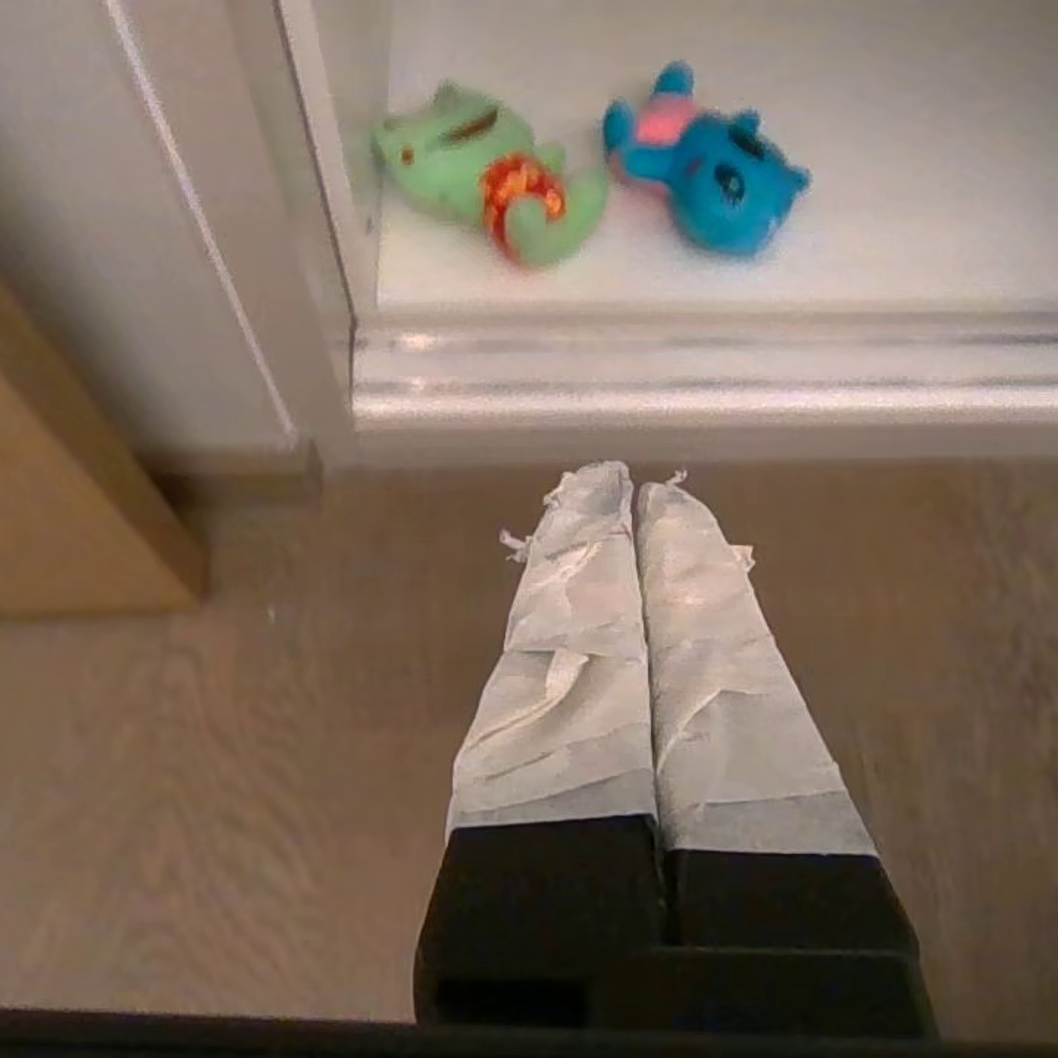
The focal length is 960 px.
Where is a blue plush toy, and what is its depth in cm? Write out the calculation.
Location: (685, 149)
Edge pixels: (646, 103), (777, 227)
Apparent span = √((777 - 646)² + (227 - 103)²) = 180 px
Actual span ≈ 15.3 cm
Distance from the camera = focal length × actual span / apparent span = 960 × 15.3 / 180 = 81.6 cm
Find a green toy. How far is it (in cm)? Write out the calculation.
Location: (469, 163)
Edge pixels: (398, 115), (587, 236)
Apparent span = √((587 - 398)² + (236 - 115)²) = 224 px
Actual span ≈ 18.2 cm
Distance from the camera = focal length × actual span / apparent span = 960 × 18.2 / 224 = 78.0 cm
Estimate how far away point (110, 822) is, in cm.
69.2
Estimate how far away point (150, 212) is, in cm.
52.3
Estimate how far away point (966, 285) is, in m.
0.816
